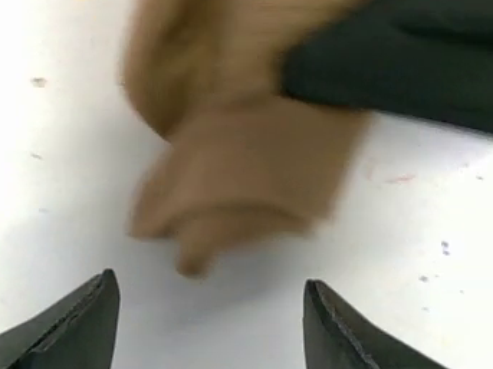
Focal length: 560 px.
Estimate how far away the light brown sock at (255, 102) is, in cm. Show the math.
True size ≈ 7.3 cm
Opposite edges: (126, 61), (358, 135)
Apparent size = √((358 - 126)² + (135 - 61)²) = 244 px
Depth = focal length × true size / apparent size = 560 × 7.3 / 244 = 16.8 cm
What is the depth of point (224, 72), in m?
0.159
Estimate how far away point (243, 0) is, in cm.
15.6
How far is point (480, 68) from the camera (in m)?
0.137
